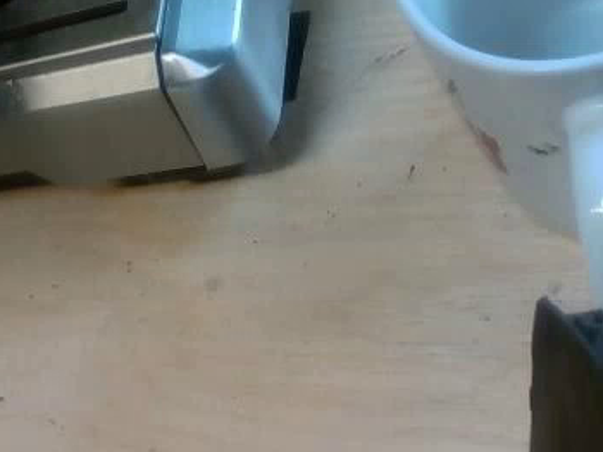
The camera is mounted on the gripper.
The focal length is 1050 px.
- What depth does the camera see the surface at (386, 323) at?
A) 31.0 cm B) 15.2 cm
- A) 31.0 cm
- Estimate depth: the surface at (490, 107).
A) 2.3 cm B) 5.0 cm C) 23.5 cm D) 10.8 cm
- C) 23.5 cm
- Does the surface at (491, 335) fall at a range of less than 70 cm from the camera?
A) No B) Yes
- B) Yes
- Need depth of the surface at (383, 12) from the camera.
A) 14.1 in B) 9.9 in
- A) 14.1 in
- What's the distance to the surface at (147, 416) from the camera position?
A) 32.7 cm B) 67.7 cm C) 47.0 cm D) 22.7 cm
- A) 32.7 cm
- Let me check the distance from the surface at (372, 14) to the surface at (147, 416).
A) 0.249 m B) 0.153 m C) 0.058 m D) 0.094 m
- B) 0.153 m
